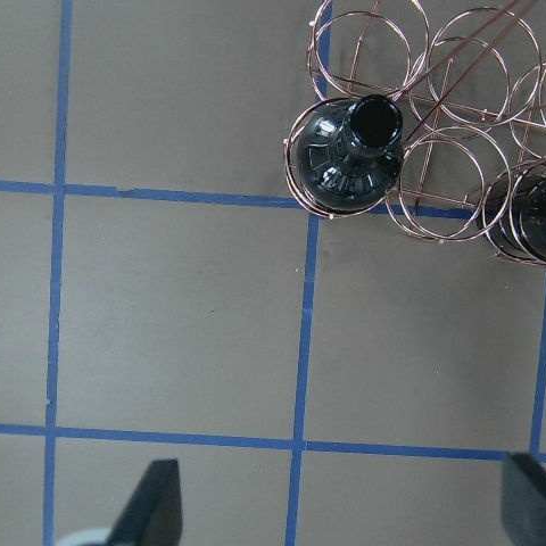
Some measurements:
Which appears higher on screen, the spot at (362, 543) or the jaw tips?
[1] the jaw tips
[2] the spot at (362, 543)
1

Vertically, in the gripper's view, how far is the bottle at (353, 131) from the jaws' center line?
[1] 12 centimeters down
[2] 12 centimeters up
2

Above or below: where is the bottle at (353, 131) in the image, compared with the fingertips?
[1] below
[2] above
2

